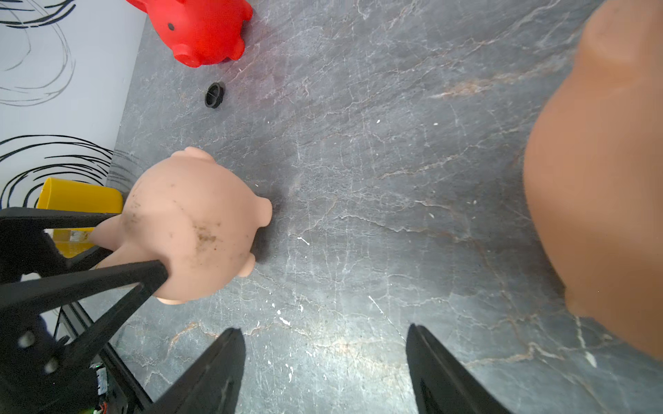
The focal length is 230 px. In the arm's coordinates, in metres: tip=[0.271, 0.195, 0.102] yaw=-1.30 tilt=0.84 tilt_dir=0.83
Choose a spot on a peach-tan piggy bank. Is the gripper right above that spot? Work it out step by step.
Peach-tan piggy bank: pixel (190, 220)
Going straight down, the gripper lands at: (395, 305)
Gap right in the picture ~ -0.117 m
Gap up in the picture ~ 0.054 m
Picture right, in the arm's axes = (cos(yaw), sin(yaw)) = (cos(-1.30), sin(-1.30)) = (0.267, -0.964)
Picture up, in the arm's axes = (-sin(yaw), cos(yaw)) = (0.964, 0.267)
Move = gap right * picture right + gap up * picture up = -0.117 * (0.267, -0.964) + 0.054 * (0.964, 0.267) = (0.021, 0.127) m
Goal = tip + move = (0.271, 0.195) + (0.021, 0.127) = (0.292, 0.322) m
Distance to move = sqrt(0.021**2 + 0.127**2) = 0.129 m
Lined up (within 0.02 m)? 0.129 >= 0.02, so no
